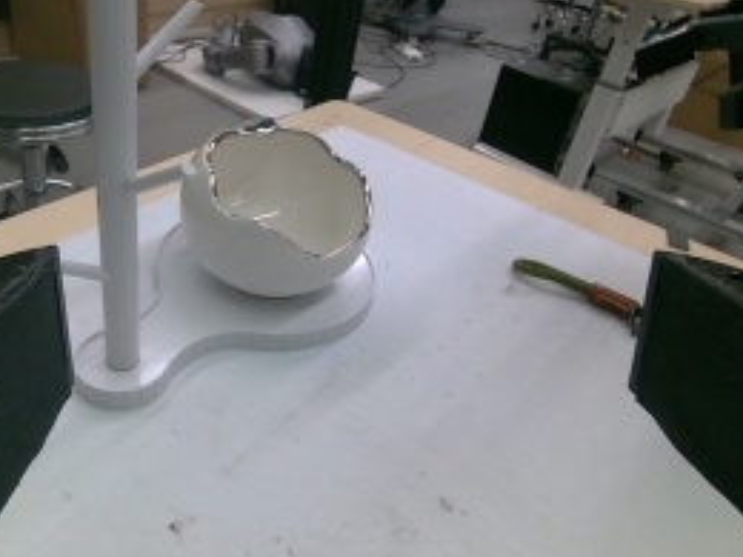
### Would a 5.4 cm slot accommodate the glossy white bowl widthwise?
nope

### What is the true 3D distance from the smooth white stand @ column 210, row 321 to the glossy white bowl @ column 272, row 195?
11.3 cm

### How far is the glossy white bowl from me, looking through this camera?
47.7 cm

